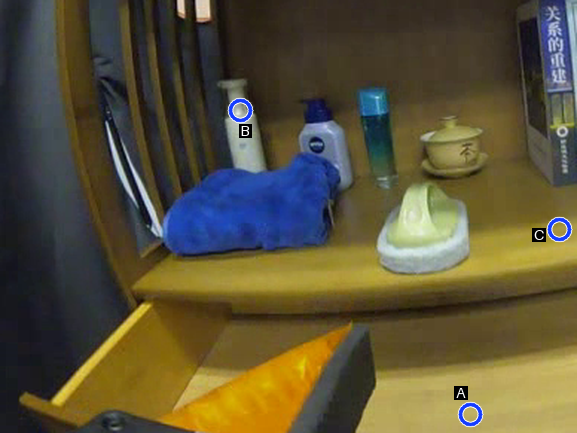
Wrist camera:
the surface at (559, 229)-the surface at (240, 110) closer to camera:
the surface at (559, 229)
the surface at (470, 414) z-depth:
349 mm
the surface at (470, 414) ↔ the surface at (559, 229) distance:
201 mm
